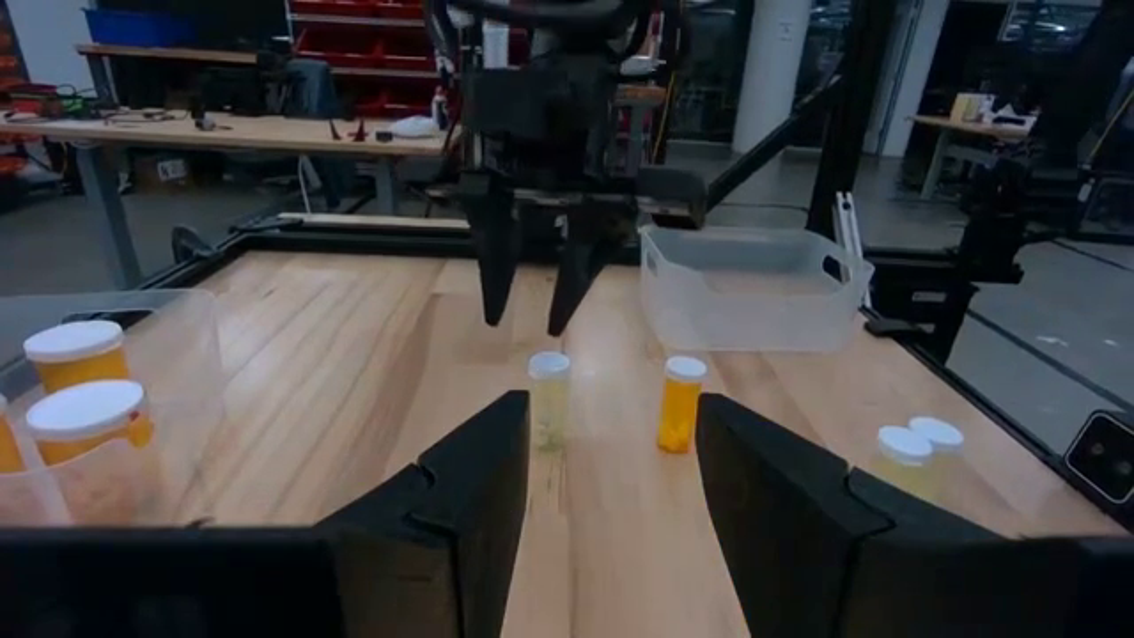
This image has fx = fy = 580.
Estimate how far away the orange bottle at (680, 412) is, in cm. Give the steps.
Actual size ≈ 6.8 cm
Endpoints: (676, 452), (687, 356)
Size in the image = sqrt((687 - 676)^2 + (452 - 356)^2) = 97 px
Distance = focal length * actual size / size in the image = 580 * 6.8 / 97 = 40.7 cm
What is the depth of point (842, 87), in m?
0.654
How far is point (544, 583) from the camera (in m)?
0.284
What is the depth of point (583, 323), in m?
0.567
